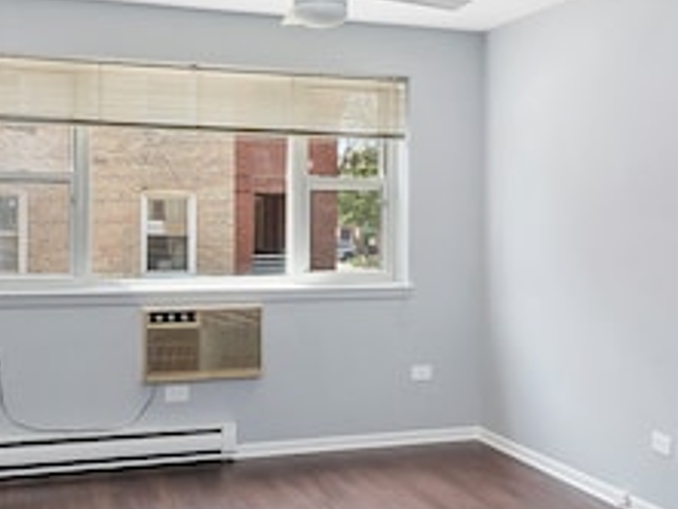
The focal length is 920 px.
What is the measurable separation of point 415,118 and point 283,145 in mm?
845

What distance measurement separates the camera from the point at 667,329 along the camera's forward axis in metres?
4.27

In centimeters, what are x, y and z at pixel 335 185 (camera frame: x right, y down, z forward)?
(-2, -44, 572)

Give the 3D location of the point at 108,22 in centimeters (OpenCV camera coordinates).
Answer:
(-128, -130, 504)

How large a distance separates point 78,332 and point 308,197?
1578mm

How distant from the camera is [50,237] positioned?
202 inches

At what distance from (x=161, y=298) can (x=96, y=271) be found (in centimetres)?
40

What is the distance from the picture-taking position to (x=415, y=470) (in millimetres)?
5152

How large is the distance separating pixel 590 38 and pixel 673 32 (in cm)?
65

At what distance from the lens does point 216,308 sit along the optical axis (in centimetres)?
529

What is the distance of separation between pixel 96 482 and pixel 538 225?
279cm

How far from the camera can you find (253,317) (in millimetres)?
5345

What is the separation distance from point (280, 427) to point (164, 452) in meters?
0.69

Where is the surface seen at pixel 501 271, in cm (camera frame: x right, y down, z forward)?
(100, 9, 568)

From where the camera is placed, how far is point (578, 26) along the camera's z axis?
4868 millimetres

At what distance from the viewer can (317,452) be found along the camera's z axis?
550cm

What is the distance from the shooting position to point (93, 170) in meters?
5.19

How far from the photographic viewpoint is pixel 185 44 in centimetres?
519
